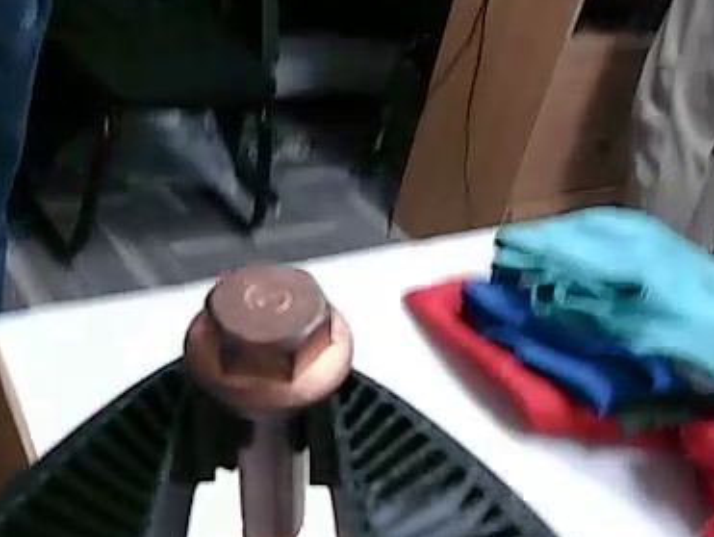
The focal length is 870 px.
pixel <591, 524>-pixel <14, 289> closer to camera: pixel <591, 524>
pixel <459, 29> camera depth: 2.12 m
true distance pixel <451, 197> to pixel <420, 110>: 0.30 m
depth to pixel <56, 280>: 1.79 m
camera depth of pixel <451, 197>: 2.25 m
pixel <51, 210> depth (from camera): 2.02 m
